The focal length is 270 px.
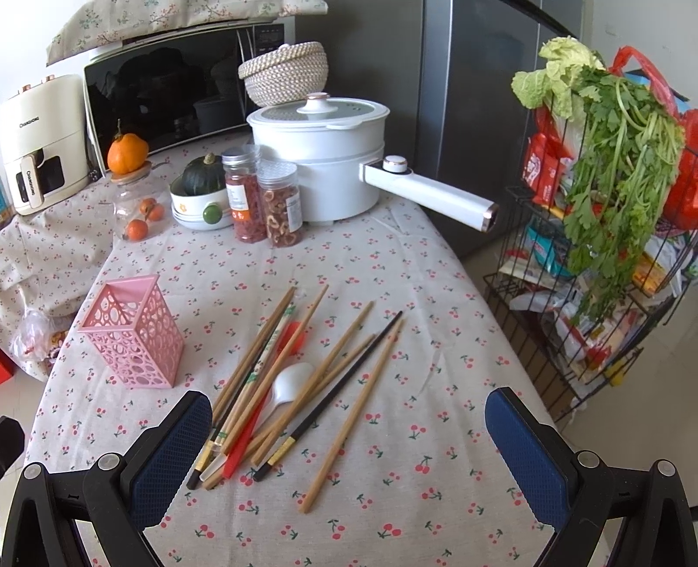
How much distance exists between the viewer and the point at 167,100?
1.673ft

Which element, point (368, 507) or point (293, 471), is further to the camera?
point (293, 471)

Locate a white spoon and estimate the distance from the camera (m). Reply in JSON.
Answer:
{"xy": [290, 381], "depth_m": 0.304}

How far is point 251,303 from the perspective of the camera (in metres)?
0.405

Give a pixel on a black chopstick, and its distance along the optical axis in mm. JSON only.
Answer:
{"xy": [331, 397], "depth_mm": 305}

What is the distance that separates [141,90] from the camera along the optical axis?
1.500 feet

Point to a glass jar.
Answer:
(138, 204)

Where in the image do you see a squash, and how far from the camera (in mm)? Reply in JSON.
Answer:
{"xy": [203, 176], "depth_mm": 493}

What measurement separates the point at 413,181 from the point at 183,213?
0.386 m

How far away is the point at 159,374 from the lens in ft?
0.939

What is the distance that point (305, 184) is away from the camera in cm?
47.0

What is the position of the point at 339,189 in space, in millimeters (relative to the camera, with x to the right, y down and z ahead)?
(-18, -163, 489)

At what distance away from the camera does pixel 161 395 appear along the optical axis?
0.296 m

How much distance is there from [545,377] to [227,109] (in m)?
0.845

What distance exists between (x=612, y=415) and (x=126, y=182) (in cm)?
116.9

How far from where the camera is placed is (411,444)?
0.265 meters

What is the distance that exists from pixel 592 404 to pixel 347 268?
0.686m

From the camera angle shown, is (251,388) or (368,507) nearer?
(368,507)

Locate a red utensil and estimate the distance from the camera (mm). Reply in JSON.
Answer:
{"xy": [257, 414], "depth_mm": 279}

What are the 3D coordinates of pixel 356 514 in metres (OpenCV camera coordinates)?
(0.005, 0.178, 0.216)

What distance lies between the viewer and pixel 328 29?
0.673 meters

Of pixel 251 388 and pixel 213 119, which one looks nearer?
pixel 251 388

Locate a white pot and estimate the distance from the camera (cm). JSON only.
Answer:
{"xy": [323, 162], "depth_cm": 45.0}
